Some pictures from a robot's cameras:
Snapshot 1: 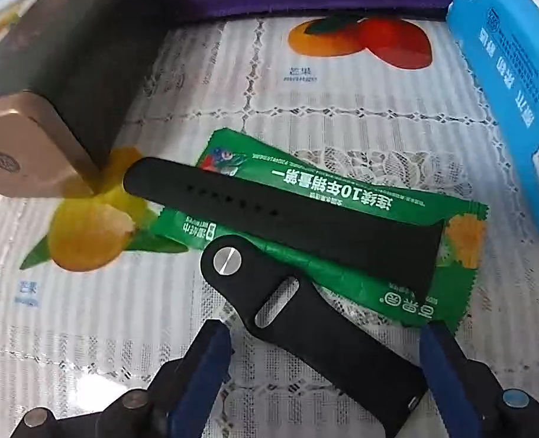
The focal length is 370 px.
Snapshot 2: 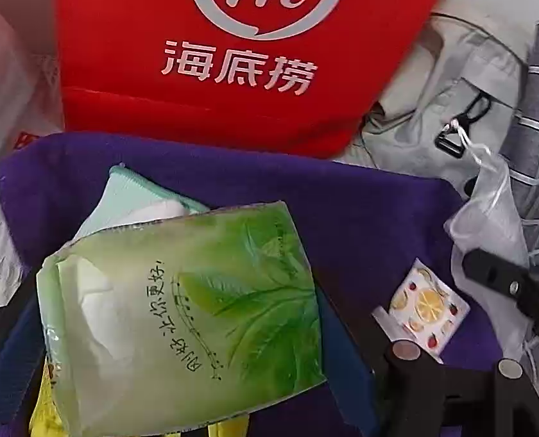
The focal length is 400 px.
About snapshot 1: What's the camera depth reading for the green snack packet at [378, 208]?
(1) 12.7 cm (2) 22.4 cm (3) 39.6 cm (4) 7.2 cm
1
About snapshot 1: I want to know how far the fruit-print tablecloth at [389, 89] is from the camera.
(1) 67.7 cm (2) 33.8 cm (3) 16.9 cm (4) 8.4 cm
3
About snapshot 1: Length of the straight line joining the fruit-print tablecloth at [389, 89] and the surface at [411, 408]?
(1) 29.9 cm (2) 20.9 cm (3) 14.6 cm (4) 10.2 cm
3
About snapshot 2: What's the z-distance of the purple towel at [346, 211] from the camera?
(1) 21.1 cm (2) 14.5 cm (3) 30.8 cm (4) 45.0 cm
3
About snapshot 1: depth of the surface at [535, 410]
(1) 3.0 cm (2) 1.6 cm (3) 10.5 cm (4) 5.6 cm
4
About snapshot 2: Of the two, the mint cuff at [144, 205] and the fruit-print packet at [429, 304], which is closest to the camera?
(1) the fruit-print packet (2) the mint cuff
2
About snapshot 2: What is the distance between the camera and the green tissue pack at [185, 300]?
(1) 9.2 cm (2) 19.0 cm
1
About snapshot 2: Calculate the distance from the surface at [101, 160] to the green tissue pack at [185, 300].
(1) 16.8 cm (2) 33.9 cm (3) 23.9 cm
1
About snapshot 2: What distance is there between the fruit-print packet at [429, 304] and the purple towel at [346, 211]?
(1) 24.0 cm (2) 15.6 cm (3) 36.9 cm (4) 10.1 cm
4
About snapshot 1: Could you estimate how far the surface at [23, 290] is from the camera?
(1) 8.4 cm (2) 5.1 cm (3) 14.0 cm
3
